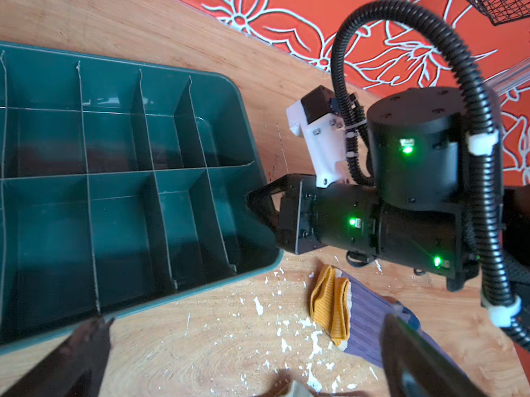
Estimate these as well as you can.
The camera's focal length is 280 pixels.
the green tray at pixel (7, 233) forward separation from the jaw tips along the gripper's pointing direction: 13.1 cm
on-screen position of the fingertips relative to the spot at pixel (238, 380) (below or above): above
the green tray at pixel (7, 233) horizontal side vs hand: left
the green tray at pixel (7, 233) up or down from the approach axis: down
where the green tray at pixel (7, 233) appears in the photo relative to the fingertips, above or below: above
